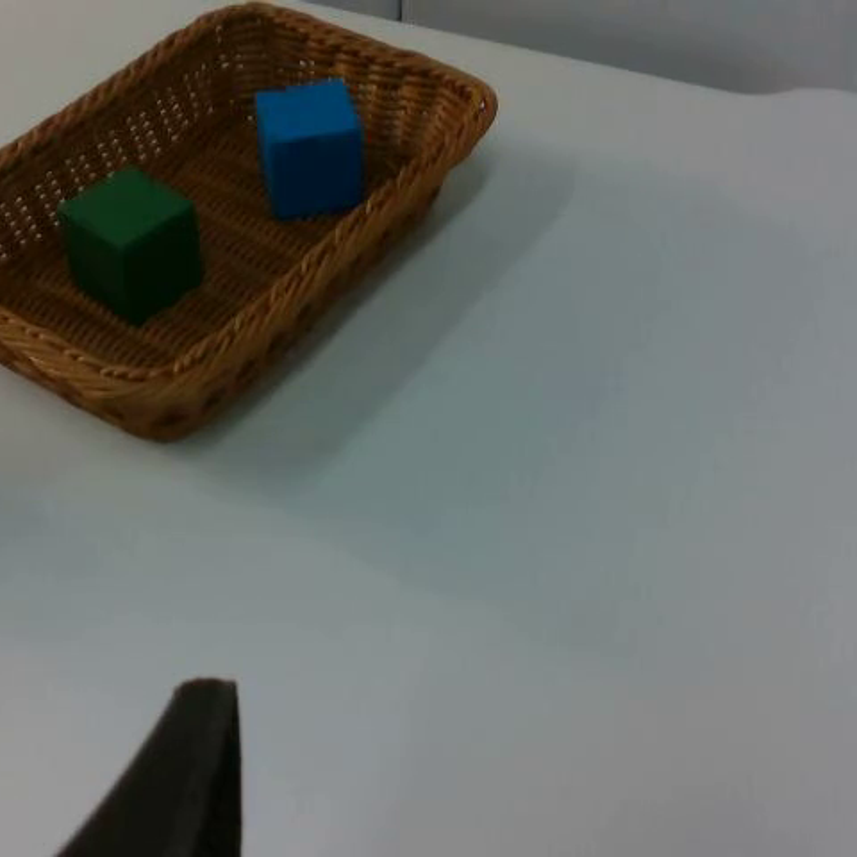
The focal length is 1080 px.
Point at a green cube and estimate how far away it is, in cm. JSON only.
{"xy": [129, 227], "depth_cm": 52.4}
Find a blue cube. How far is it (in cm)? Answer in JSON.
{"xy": [311, 143], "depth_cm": 57.1}
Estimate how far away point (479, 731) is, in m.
0.414
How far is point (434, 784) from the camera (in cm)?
40.1
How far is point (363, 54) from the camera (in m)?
0.618
